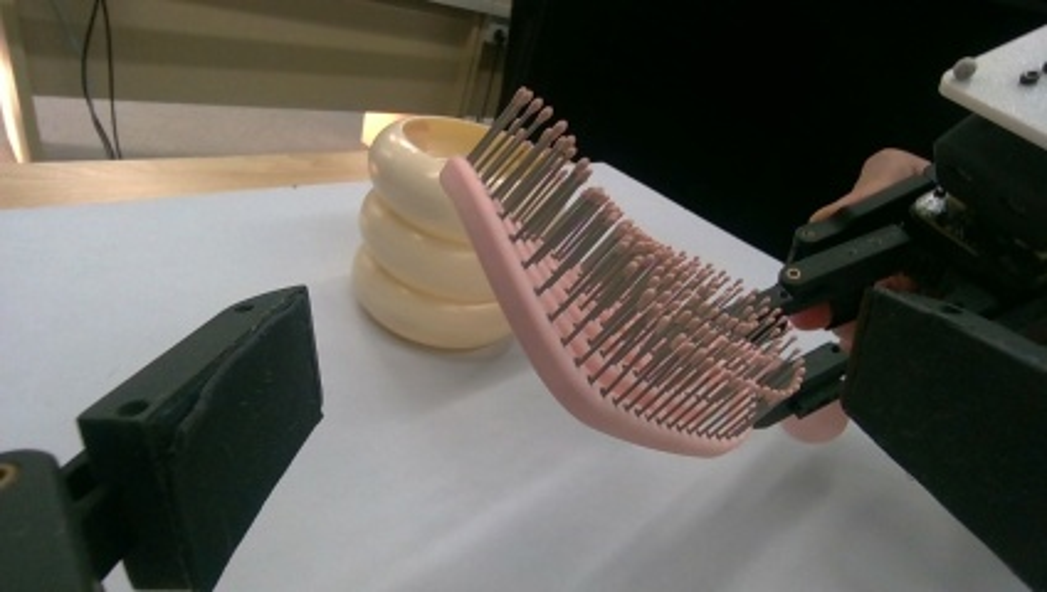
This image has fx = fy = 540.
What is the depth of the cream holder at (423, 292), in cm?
28.2
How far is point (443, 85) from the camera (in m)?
1.774
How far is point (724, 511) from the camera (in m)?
0.253
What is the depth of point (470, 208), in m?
0.109
